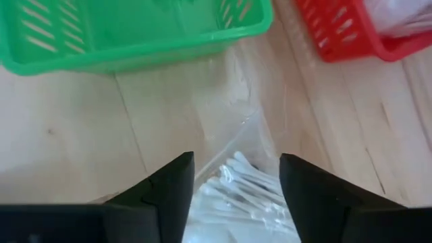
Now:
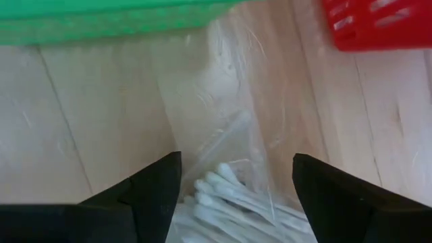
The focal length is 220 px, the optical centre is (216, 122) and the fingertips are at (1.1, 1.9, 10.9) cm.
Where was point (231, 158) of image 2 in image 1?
[247, 146]
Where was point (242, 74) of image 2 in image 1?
[251, 84]
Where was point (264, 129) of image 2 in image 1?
[270, 124]
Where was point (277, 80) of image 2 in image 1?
[278, 87]
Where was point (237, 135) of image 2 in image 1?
[249, 130]
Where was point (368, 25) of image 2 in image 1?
[338, 42]
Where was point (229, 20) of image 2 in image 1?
[240, 45]
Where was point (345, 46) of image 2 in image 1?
[328, 59]
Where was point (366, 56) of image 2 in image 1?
[350, 66]
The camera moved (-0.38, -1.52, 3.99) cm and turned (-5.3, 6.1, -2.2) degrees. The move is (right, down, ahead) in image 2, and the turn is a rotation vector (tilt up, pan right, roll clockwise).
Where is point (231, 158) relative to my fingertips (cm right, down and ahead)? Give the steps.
Same point in image 1: (247, 146)
Lens distortion: small
With the camera's turn undone = (247, 146) rotated by (5.3, -6.1, 2.2) degrees = (223, 126)
Shift in y = 126 - 158 = -32 px
Pixels from centre = 126 - 122 = 4 px
Depth = (focal length · move down - pixels from centre · move ahead) / shift = (220 · (-1.52) - 4 · 3.99) / (-32) = (-334.4 - 15.96) / (-32) = -350.36 / (-32) = 10.9 cm
Right of the camera = (x - centre x) · depth / focal length = (231 - 216) · 10.9 / 220 = 0.7 cm
Down from the camera = (y - centre y) · depth / focal length = (158 - 122) · 10.9 / 220 = 1.8 cm
Offset = (right, down, depth) - fingertips = (0.7, 1.8, 10.9) - (1.1, 1.9, 10.9) = (-0.4, -0.1, 0.0) cm
Is that point where the fingertips would close? yes
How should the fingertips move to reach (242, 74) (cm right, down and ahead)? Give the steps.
Same point in image 1: (251, 84)
Lens distortion: small
With the camera's turn undone = (251, 84) rotated by (5.3, -6.1, 2.2) degrees = (230, 64)
Shift in x = 230 - 242 = -12 px
Pixels from centre = 230 - 216 = 14 px
Depth = (focal length · move right - pixels from centre · move ahead) / shift = (220 · (-0.38) - 14 · 3.99) / (-12) = (-83.6 - 55.86) / (-12) = -139.46 / (-12) = 11.6 cm
Right of the camera = (x - centre x) · depth / focal length = (242 - 216) · 11.6 / 220 = 1.4 cm
Down from the camera = (y - centre y) · depth / focal length = (74 - 122) · 11.6 / 220 = -2.5 cm
Offset = (right, down, depth) - fingertips = (1.4, -2.5, 11.6) - (1.1, 1.9, 10.9) = (0.3, -4.4, 0.7) cm
Is that point where the fingertips would close? no
